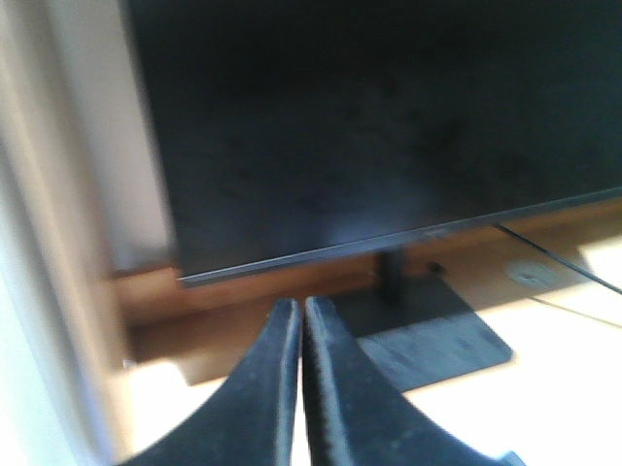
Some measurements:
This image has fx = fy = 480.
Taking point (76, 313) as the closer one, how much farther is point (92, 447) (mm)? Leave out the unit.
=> 68
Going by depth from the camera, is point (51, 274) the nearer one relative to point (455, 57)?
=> yes
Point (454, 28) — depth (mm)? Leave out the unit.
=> 419
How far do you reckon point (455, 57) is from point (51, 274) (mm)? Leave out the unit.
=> 371
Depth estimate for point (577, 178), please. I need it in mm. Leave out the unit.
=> 530
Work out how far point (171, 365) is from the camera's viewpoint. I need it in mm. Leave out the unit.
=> 579
